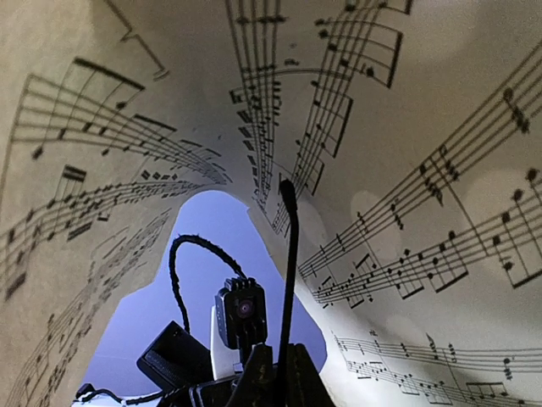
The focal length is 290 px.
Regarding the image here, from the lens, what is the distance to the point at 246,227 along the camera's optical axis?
22.99 inches

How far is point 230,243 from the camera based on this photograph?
1.891 ft

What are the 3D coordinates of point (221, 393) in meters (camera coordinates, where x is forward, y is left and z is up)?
(0.175, 0.039, -0.140)

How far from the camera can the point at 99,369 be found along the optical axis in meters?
0.50

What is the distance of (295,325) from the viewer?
59.8cm

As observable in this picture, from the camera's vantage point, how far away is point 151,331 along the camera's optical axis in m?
0.53

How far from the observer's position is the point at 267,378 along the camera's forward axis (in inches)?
2.70

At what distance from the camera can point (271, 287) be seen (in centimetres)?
59.0

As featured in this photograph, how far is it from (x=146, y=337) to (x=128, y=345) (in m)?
0.05

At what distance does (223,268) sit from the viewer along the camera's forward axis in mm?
572

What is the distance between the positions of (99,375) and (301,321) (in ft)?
1.62

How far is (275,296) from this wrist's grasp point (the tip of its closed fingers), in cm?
52.1

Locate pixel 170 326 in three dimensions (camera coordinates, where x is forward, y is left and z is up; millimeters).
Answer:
(253, 103, -123)

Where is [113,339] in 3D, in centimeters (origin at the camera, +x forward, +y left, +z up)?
(51.2, 35.2, -30.2)

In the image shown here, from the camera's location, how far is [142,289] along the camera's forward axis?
0.53 meters

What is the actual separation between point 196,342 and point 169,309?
1.062ft

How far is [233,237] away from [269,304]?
16.4 centimetres

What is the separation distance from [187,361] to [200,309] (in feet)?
1.08

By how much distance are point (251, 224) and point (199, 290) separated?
6.86 inches
